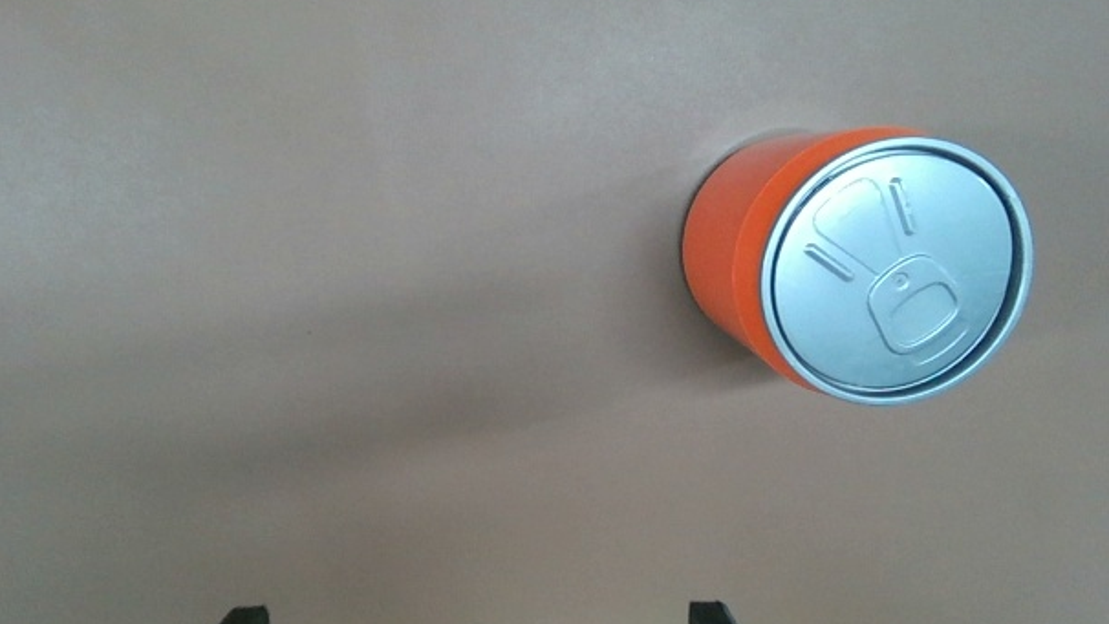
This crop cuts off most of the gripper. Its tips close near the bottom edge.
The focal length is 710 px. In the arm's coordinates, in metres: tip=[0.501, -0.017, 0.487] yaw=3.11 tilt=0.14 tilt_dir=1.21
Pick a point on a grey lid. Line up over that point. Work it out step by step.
Grey lid: at (899, 253)
Going straight down, the gripper lands at: (534, 289)
Gap right in the picture ~ 0.225 m
Gap up in the picture ~ 0.053 m
Picture right, in the arm's axes = (cos(yaw), sin(yaw)) = (cos(3.11), sin(3.11)) = (-1.000, 0.032)
Picture up, in the arm's axes = (-sin(yaw), cos(yaw)) = (-0.032, -1.000)
Move = gap right * picture right + gap up * picture up = 0.225 * (-1.000, 0.032) + 0.053 * (-0.032, -1.000) = (-0.227, -0.046) m
Target = tip + move = (0.501, -0.017) + (-0.227, -0.046) = (0.274, -0.063) m
Length of the move = sqrt((-0.227)**2 + (-0.046)**2) = 0.232 m
Lined up before moving (within 0.02 m)? 0.232 >= 0.02, so no
